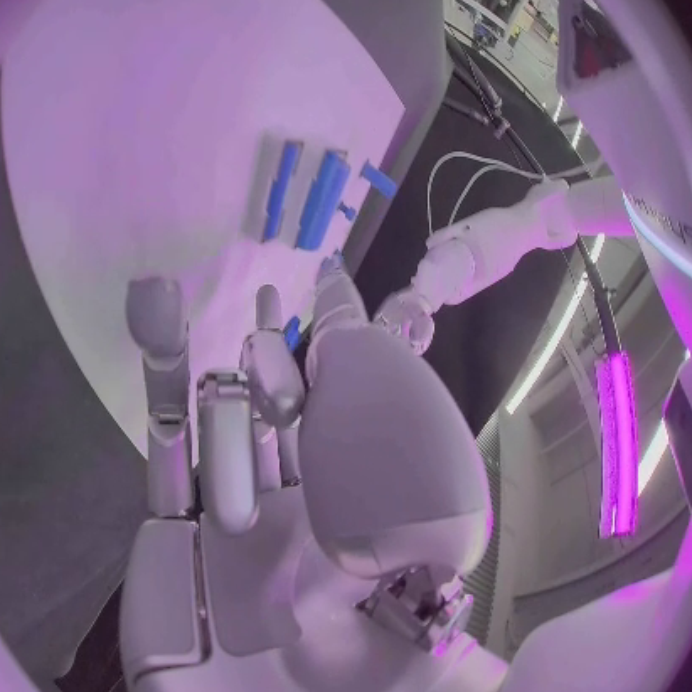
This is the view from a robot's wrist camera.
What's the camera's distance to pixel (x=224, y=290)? The camera is 14.0 centimeters from pixel (x=224, y=290).
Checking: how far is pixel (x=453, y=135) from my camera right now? Roughly 54.9 centimeters from the viewpoint.
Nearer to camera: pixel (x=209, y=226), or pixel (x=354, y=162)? That would be pixel (x=209, y=226).
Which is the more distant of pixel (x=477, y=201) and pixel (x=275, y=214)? Pixel (x=477, y=201) is the farther one.
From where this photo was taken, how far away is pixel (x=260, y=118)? Estimated at 8.3 centimeters.
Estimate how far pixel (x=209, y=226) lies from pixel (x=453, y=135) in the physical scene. Best guess: 76.8 centimeters.
